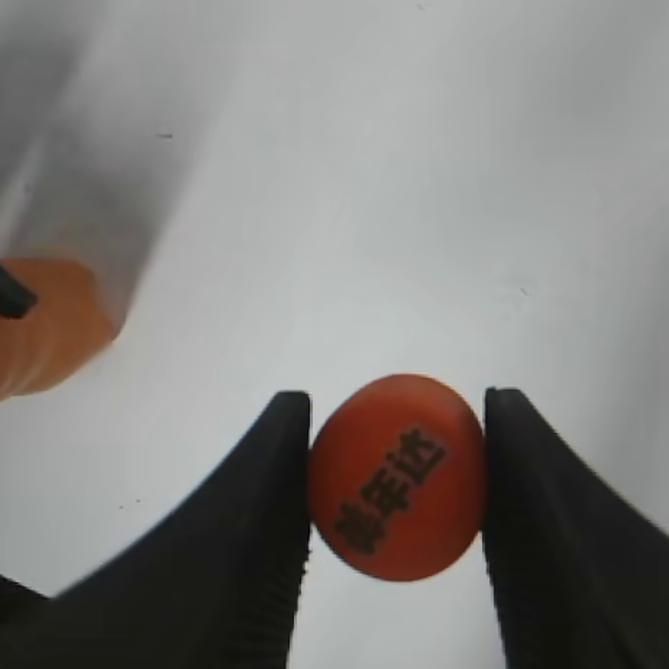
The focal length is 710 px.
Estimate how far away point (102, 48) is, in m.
0.339
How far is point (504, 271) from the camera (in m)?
0.334
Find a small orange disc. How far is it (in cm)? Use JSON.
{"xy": [396, 488], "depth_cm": 10.7}
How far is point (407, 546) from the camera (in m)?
0.108
